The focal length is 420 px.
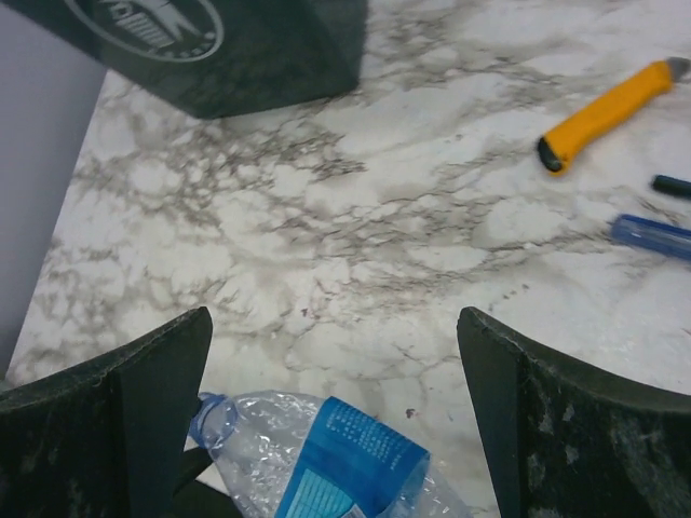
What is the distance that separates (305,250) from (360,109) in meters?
0.177

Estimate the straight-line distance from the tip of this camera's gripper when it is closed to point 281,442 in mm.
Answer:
130

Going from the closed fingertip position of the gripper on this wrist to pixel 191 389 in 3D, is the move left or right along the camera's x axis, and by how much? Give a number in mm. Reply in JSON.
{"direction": "left", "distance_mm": 43}

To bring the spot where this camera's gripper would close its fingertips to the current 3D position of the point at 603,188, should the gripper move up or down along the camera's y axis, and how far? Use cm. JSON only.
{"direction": "up", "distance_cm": 8.4}

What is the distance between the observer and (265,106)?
537mm

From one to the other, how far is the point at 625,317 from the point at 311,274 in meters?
0.296

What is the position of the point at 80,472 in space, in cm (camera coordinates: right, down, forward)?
(-5.0, 3.9, 7.8)

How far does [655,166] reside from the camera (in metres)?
0.351

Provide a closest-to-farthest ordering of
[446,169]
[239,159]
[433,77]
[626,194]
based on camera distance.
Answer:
[626,194] → [446,169] → [433,77] → [239,159]

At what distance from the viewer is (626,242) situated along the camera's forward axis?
1.131 feet

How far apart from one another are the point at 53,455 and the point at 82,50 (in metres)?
0.504

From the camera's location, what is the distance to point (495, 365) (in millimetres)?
109

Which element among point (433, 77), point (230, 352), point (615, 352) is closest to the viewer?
point (615, 352)

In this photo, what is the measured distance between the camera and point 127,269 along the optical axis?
0.599 metres

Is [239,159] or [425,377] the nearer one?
[425,377]

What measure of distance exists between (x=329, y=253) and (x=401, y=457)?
279 millimetres

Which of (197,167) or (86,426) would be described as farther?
(197,167)

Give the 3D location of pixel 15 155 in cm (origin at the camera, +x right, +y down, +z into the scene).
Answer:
(-53.6, -17.1, 67.2)

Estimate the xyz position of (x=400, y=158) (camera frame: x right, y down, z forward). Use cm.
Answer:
(5.5, -11.2, 45.5)

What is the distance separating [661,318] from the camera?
0.326 metres

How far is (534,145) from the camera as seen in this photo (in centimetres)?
39.7

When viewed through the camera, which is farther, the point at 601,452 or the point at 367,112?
the point at 367,112

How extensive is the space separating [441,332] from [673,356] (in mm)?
178

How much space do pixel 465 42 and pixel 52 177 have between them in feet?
2.297

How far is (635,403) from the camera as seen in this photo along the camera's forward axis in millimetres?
63

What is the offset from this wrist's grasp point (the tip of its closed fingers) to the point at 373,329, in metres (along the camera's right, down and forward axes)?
(0.030, 0.048, 0.274)

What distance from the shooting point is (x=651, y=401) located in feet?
0.209
